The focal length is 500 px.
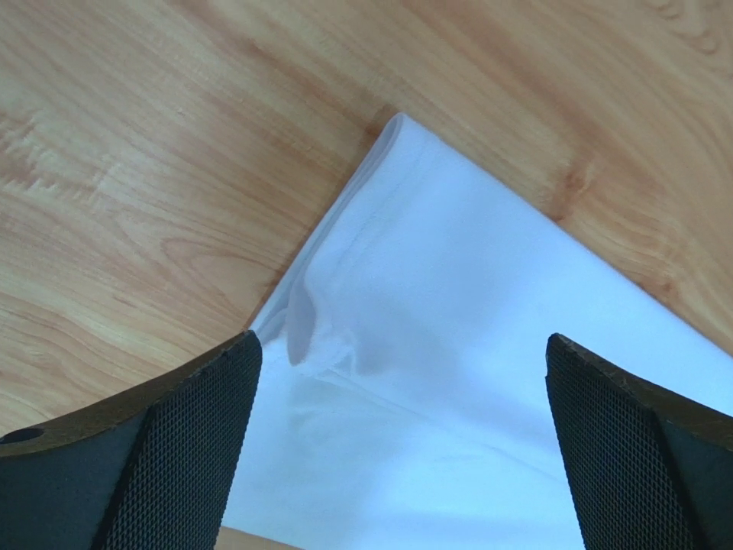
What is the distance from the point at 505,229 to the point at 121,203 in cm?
16.7

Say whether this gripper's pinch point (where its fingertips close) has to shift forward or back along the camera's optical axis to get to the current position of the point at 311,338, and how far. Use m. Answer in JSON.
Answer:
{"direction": "forward", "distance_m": 0.085}

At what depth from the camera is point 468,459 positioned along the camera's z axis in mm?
276

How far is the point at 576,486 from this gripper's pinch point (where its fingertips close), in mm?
60

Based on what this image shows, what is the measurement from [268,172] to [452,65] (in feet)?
0.295

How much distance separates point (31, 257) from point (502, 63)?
0.681 ft

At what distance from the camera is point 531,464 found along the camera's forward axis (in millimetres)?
287

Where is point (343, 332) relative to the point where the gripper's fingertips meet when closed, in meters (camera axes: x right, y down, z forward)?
(-0.021, 0.007, 0.088)

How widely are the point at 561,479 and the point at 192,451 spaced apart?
10.42 inches

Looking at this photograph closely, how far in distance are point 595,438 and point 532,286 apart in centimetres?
15.2

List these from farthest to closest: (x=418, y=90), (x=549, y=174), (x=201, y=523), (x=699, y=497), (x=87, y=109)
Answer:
1. (x=549, y=174)
2. (x=418, y=90)
3. (x=87, y=109)
4. (x=201, y=523)
5. (x=699, y=497)

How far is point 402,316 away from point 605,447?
14.5cm

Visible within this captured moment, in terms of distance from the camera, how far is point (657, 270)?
26.4 cm

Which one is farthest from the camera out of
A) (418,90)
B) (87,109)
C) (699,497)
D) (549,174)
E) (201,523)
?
(549,174)

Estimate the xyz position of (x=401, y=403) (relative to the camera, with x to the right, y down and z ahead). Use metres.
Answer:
(0.018, 0.067, 0.255)

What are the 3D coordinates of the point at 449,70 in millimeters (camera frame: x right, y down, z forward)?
(36, -87, 209)

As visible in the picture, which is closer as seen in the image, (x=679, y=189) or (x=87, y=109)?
(x=87, y=109)

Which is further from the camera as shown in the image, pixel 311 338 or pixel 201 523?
pixel 311 338

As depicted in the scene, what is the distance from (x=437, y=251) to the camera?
0.767 feet

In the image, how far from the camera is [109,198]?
0.199 meters

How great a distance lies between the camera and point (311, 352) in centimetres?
23.6

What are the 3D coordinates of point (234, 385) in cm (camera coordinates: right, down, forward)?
(-3.3, 2.8, 12.8)

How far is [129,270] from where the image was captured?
0.209 m

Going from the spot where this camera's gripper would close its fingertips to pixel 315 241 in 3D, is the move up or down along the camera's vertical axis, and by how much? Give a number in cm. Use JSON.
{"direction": "up", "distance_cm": 3.5}

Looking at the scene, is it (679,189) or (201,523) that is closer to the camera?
(201,523)

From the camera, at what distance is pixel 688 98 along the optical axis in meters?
0.236

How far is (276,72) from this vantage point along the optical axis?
19.7 centimetres
